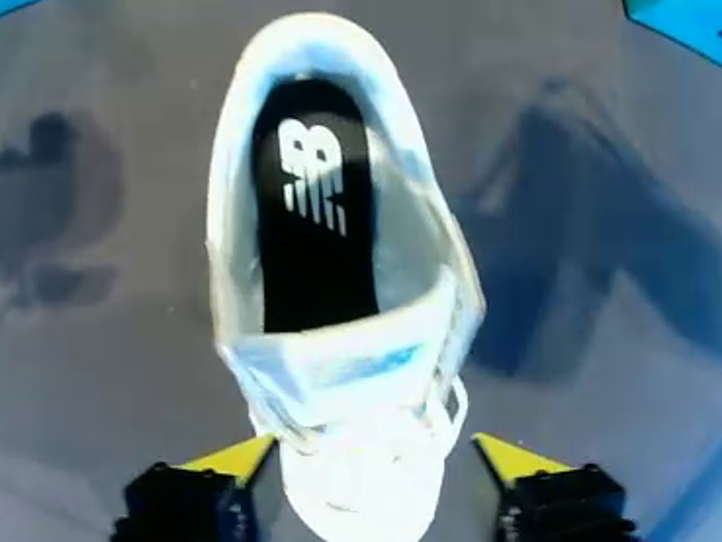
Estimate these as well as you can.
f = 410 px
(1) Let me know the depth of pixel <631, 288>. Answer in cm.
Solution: ~26.1 centimetres
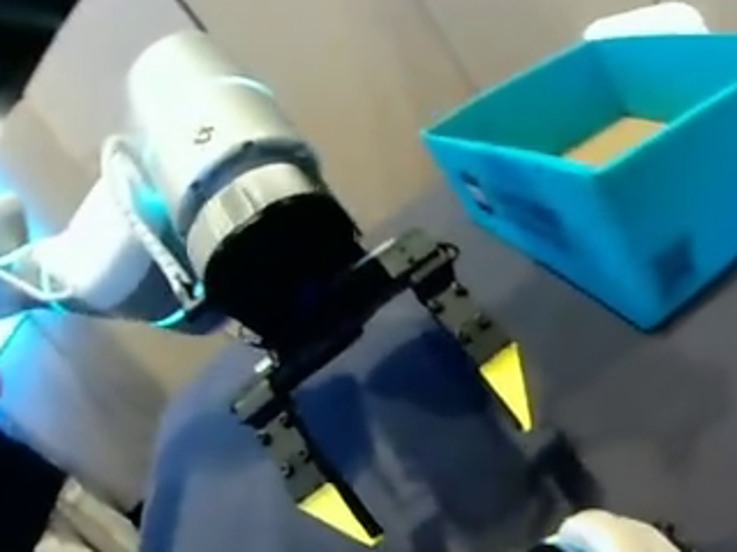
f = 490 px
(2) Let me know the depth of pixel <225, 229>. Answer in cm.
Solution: ~18.6 centimetres
